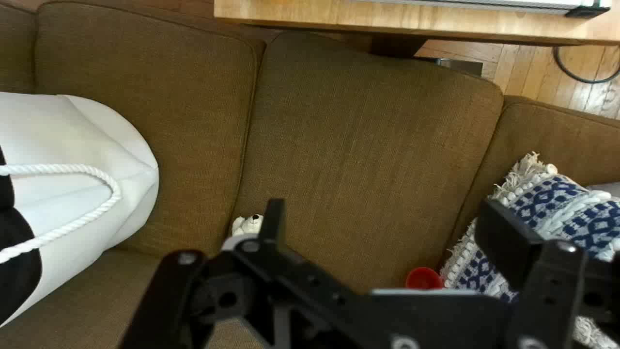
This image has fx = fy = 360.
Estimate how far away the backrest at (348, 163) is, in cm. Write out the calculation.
Real size ≈ 52.7 cm
Endpoints: (248, 133), (464, 198)
Size in pixels = sqrt((464 - 248)^2 + (198 - 133)^2) = 226 px
Depth = focal length * real size / size in pixels = 360 * 52.7 / 226 = 83.9 cm
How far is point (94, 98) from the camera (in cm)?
85.6
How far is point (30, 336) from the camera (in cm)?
64.8
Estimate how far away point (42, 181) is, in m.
0.56
